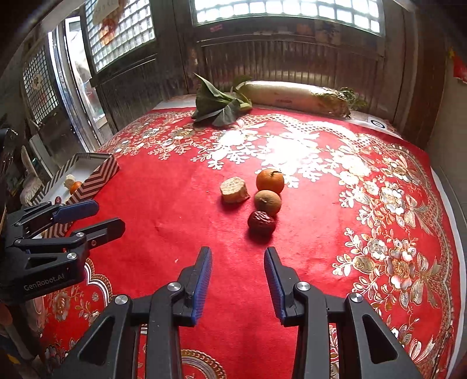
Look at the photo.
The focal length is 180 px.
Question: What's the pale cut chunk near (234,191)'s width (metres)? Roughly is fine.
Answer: approximately 0.03 m

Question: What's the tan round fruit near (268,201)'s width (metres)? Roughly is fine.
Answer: approximately 0.03 m

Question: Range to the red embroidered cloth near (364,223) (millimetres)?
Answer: approximately 167 mm

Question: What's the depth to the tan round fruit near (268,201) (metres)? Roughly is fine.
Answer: approximately 0.17 m

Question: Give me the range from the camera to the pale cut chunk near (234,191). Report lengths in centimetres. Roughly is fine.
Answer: approximately 19 cm

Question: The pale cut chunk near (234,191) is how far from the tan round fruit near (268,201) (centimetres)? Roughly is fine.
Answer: approximately 4 cm

